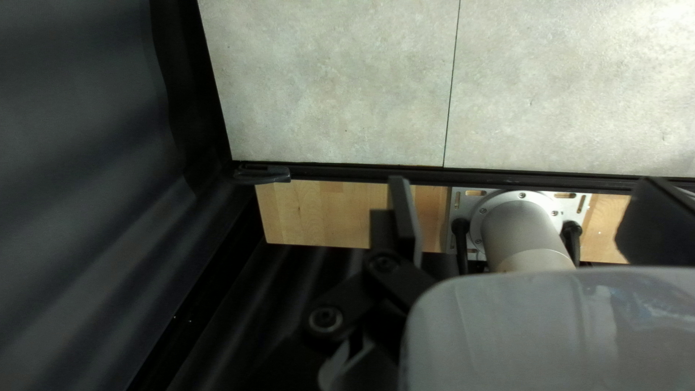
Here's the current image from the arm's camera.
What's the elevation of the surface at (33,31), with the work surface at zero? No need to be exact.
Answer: ~102 mm
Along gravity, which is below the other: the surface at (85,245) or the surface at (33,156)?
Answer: the surface at (85,245)
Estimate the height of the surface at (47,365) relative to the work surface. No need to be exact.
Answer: ~236 mm
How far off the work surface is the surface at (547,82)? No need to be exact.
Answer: ~0 mm
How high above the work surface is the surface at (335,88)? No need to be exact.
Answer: ~0 mm
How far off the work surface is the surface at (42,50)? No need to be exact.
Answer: ~100 mm
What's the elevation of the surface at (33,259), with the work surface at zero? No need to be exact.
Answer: ~195 mm
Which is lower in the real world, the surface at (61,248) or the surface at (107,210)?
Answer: the surface at (107,210)
